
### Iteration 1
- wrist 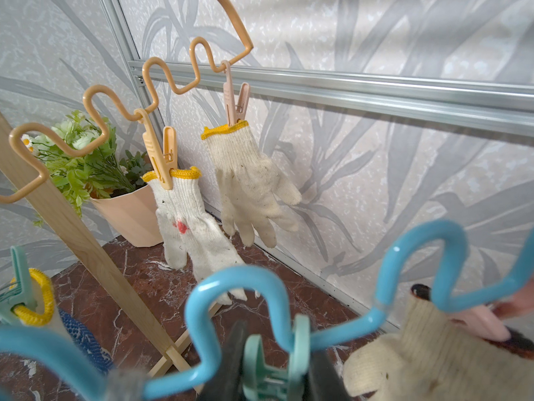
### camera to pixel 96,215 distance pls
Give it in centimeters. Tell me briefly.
Roughly 68.9 cm from the viewpoint.

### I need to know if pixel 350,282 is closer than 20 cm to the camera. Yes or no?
No


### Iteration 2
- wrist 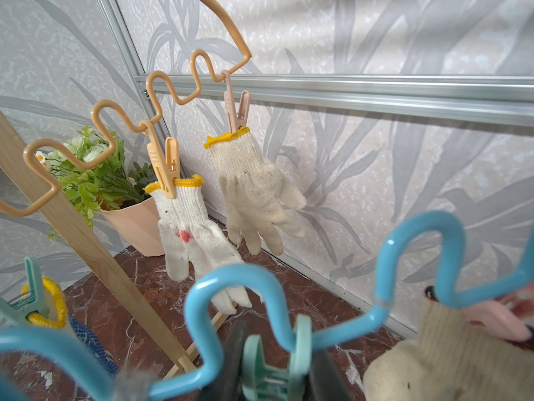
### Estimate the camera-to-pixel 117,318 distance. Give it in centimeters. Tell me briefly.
Around 52.2 cm.

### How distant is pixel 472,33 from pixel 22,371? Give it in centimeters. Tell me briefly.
86.3 cm

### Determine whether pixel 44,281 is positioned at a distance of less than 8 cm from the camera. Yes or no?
No

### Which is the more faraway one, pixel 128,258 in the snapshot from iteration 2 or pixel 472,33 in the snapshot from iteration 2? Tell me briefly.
Pixel 128,258 in the snapshot from iteration 2 sits farther back.


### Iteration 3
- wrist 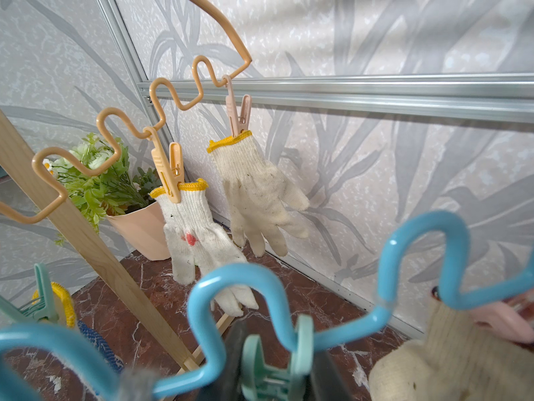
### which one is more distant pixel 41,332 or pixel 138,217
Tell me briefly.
That's pixel 138,217.

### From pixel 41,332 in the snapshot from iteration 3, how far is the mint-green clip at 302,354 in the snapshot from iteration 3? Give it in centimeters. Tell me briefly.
That's roughly 7.7 cm.


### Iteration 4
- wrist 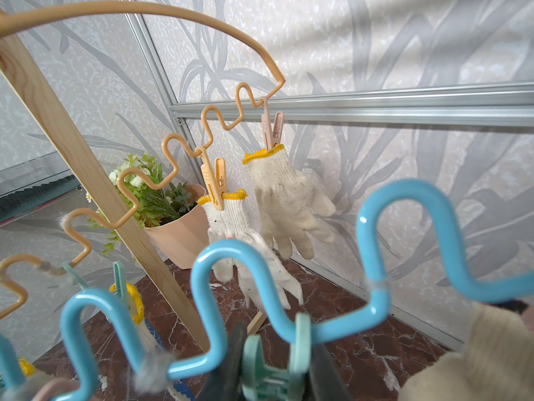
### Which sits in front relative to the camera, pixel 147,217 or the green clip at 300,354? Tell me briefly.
The closer one is the green clip at 300,354.

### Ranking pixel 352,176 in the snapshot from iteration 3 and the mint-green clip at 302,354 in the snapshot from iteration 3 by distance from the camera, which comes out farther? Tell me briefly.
Pixel 352,176 in the snapshot from iteration 3, it's more distant.


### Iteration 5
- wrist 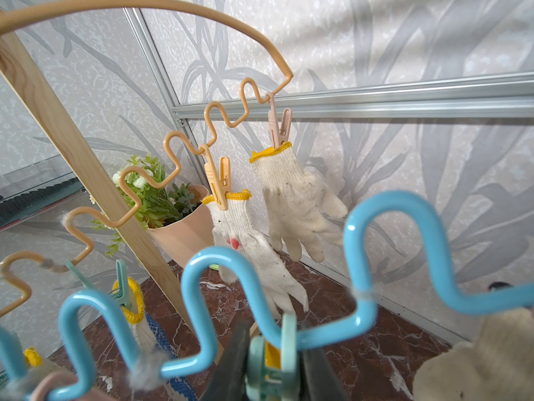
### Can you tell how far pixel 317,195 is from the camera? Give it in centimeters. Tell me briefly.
Depth: 32.2 cm.

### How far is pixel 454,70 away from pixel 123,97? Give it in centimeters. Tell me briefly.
Somewhere around 73.2 cm.


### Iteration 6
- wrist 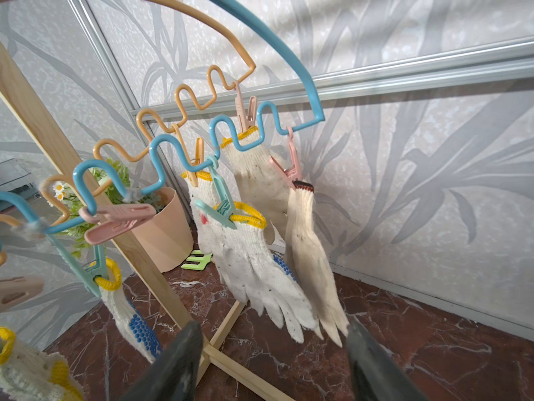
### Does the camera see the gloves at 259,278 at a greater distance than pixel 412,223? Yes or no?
No

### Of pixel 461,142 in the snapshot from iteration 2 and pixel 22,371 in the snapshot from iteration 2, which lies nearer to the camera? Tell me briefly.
Closer: pixel 461,142 in the snapshot from iteration 2

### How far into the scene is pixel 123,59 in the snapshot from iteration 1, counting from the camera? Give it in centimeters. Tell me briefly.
Approximately 61.1 cm.

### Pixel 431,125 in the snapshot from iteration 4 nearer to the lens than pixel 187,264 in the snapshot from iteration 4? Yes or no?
Yes

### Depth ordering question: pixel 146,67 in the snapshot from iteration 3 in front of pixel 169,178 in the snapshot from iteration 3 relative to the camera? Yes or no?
No

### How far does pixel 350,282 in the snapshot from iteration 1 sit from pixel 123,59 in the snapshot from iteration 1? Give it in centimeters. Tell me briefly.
Approximately 77.3 cm.

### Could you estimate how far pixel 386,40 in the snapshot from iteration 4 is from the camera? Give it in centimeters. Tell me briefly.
Close to 26.6 cm.

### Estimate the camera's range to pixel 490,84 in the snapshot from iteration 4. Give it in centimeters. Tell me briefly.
It's roughly 22.0 cm from the lens.

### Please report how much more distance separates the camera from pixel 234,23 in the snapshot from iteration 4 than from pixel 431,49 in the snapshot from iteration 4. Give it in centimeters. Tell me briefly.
Close to 16.7 cm.

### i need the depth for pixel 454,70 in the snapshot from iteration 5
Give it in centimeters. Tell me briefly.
Roughly 23.8 cm.

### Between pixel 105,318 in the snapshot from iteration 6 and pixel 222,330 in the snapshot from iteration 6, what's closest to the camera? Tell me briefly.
It looks like pixel 222,330 in the snapshot from iteration 6 is nearer.

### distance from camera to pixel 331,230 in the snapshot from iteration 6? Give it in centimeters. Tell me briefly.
Around 52.4 cm.

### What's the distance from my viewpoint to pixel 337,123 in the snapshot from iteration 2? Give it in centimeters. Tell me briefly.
Looks like 32.8 cm.

